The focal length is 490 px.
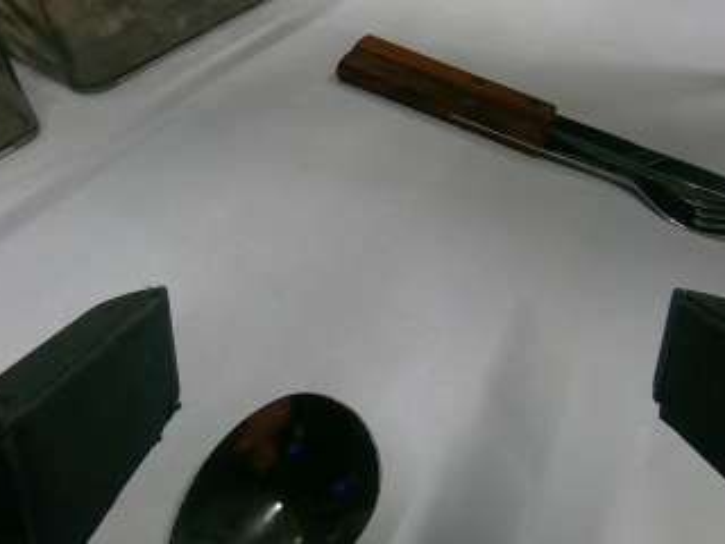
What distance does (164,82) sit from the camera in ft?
0.703

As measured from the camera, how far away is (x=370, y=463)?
105 mm

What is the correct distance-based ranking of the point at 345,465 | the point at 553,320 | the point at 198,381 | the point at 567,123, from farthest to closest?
the point at 567,123, the point at 553,320, the point at 198,381, the point at 345,465

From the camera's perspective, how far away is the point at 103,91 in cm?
20.5

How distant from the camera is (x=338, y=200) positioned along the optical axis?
0.180 m

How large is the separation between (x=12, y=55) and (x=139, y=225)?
4.60 inches

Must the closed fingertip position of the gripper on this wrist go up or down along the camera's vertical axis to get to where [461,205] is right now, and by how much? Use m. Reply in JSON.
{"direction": "up", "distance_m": 0.033}

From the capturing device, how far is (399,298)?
15.6 cm

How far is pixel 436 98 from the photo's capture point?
0.698 feet

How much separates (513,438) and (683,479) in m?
0.046

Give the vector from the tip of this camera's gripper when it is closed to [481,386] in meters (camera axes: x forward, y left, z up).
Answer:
(0.026, -0.022, -0.025)

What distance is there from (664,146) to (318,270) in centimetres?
17.7

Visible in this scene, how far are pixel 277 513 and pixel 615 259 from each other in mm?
143

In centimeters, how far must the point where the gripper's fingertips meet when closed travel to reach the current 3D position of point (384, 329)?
3.7

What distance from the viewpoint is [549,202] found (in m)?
0.191

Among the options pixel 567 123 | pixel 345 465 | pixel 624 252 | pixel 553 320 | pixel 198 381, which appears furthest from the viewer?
pixel 567 123

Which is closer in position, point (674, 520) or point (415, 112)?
point (674, 520)

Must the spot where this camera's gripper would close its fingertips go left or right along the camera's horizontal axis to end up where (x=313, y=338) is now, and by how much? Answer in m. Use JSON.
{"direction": "left", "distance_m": 0.026}

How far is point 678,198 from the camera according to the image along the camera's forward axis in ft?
0.631

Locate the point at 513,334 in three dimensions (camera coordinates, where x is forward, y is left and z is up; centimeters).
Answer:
(15.2, -4.7, -1.9)

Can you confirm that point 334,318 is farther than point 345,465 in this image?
Yes

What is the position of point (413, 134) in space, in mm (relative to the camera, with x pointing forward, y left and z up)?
(209, -22, 58)

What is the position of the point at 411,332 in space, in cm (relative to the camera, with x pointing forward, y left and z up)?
(14.9, -1.5, -1.8)

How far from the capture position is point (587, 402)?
0.140m

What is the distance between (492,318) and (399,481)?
59mm

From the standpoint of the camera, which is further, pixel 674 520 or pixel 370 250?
pixel 370 250

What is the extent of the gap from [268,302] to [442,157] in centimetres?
9.8
